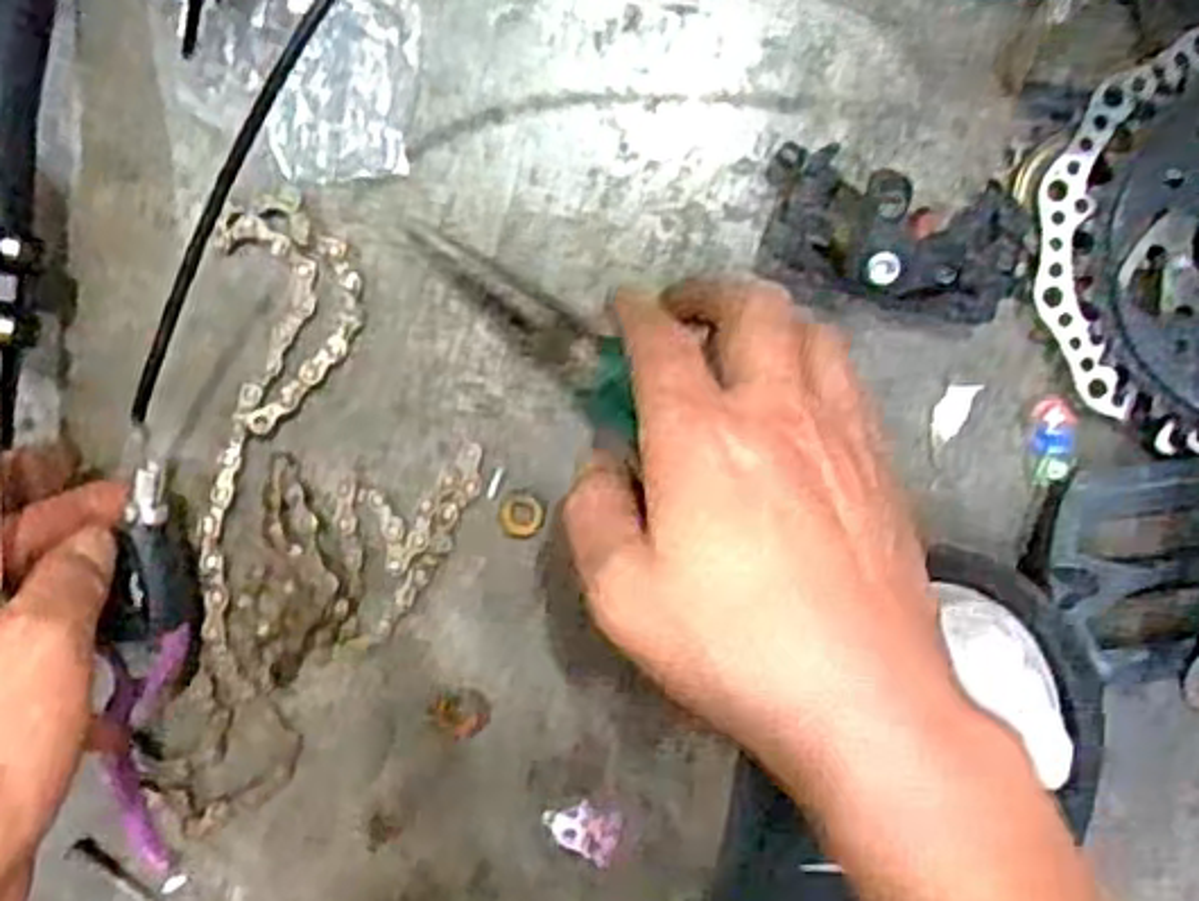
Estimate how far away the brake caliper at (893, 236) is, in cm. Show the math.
Opposite edges: (767, 179), (1029, 241)
True span ≈ 9.5 cm
Span in the image = √((1029 - 767)² + (241 - 179)²) = 269 px
Focal length ≈ 1260 px
Distance = focal length × true span / span in the image = 1260 × 9.5 / 269 = 44.5 cm
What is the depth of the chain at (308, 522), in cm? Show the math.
Opposite edges: (284, 200), (220, 824)
True span ≈ 22.9 cm
Span in the image = √((284 - 220)² + (824 - 200)²) = 627 px
Distance = focal length × true span / span in the image = 1260 × 22.9 / 627 = 46.0 cm
